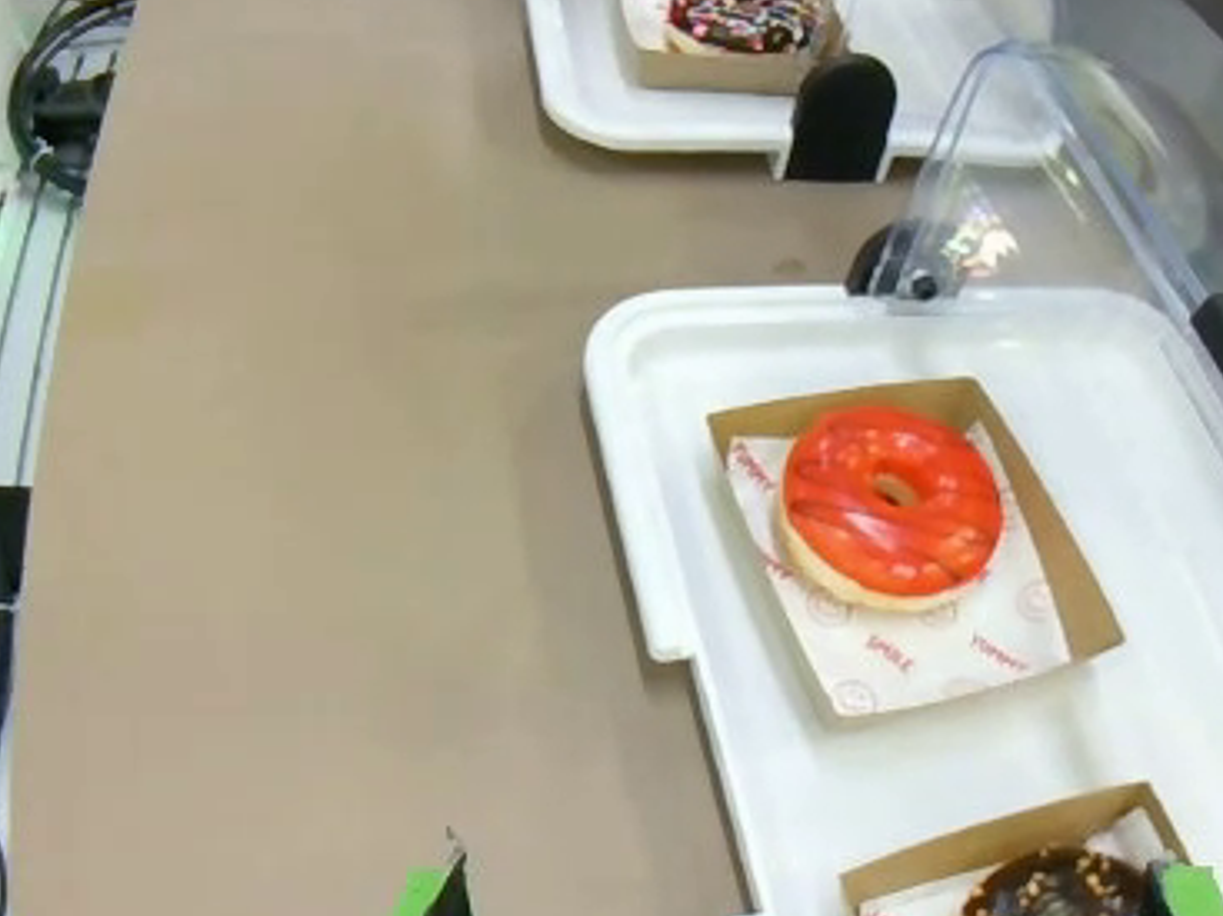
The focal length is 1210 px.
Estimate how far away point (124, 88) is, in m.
0.58
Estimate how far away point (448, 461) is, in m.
0.48
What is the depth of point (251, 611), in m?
0.43
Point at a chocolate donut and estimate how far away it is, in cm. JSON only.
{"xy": [1041, 914], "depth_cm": 38.8}
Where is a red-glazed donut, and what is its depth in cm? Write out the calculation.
Location: (888, 491)
Opposite edges: (781, 507), (1001, 507)
Apparent size = 1001 - 781 = 220 px
Real size ≈ 9.0 cm
Depth = focal length * real size / apparent size = 1210 * 9.0 / 220 = 49.5 cm
